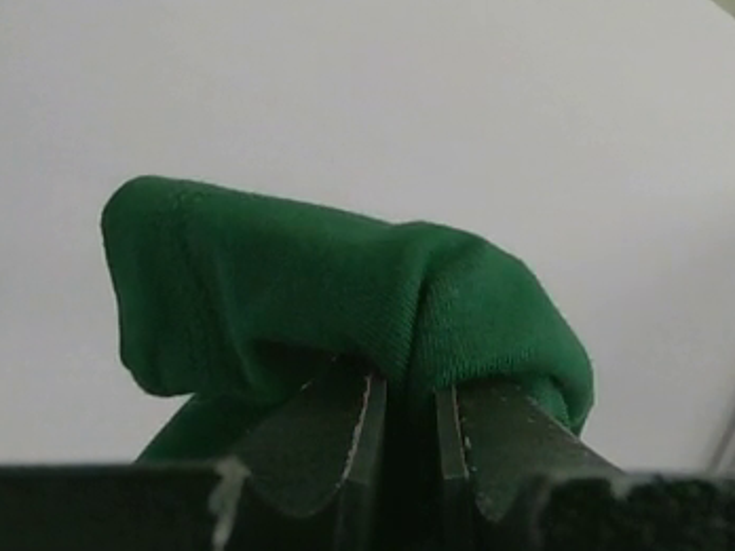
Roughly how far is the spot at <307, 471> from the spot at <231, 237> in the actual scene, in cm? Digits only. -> 7
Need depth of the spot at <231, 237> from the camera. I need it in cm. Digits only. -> 14
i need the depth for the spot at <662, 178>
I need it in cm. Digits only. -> 71
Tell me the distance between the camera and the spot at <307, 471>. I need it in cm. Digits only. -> 8
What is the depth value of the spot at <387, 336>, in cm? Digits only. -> 11
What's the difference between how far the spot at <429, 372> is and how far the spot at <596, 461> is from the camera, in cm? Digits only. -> 3
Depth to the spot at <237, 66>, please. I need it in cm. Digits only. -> 51
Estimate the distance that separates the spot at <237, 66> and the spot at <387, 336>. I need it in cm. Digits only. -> 43
